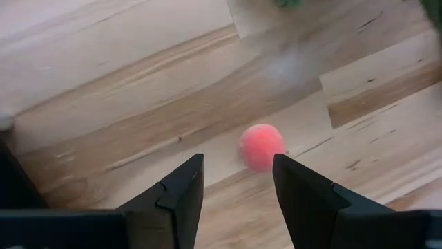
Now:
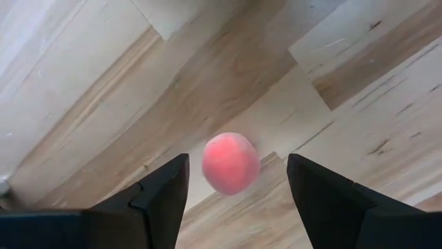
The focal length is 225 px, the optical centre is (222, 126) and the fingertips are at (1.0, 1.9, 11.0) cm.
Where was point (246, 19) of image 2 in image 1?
[301, 45]
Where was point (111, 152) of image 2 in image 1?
[152, 116]
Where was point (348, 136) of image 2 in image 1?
[338, 151]
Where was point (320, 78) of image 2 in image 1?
[331, 104]
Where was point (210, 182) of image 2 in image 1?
[247, 159]
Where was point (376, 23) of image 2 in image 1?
[371, 79]
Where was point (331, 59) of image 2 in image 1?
[340, 94]
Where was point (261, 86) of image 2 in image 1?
[295, 96]
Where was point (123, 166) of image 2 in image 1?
[157, 132]
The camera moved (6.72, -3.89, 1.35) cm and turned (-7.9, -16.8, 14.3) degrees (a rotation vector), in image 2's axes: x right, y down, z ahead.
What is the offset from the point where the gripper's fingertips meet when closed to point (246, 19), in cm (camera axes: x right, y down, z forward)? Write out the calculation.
Match in image 1: (301, 45)
Lens distortion: small
With the camera's turn undone = (301, 45) rotated by (7.9, 16.8, -14.3) degrees = (361, -40)
Shift in x = 361 - 246 = 115 px
Pixels from centre = 361 - 222 = 139 px
Depth = (focal length · move right - pixels from centre · move ahead) / shift = (225 · 6.72 - 139 · 1.35) / 115 = (1512 - 187.65) / 115 = 1324.35 / 115 = 11.5 cm
Right of the camera = (x - centre x) · depth / focal length = (246 - 222) · 11.5 / 225 = 1.2 cm
Down from the camera = (y - centre y) · depth / focal length = (19 - 126) · 11.5 / 225 = -5.5 cm
Offset = (right, down, depth) - fingertips = (1.2, -5.5, 11.5) - (1.0, 1.9, 11.0) = (0.2, -7.4, 0.5) cm
Is that point where the fingertips would close? no
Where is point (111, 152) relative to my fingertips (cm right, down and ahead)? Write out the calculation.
Match in image 1: (152, 116)
Lens distortion: small
With the camera's turn undone = (152, 116) rotated by (7.9, 16.8, -14.3) degrees = (215, 95)
Shift in x = 215 - 111 = 104 px
Pixels from centre = 215 - 222 = -7 px
Depth = (focal length · move right - pixels from centre · move ahead) / shift = (225 · 6.72 - (-7) · 1.35) / 104 = (1512 - (-9.45)) / 104 = 1521.45 / 104 = 14.6 cm
Right of the camera = (x - centre x) · depth / focal length = (111 - 222) · 14.6 / 225 = -7.2 cm
Down from the camera = (y - centre y) · depth / focal length = (152 - 126) · 14.6 / 225 = 1.7 cm
Offset = (right, down, depth) - fingertips = (-7.2, 1.7, 14.6) - (1.0, 1.9, 11.0) = (-8.2, -0.2, 3.6) cm
Is that point where the fingertips would close? no
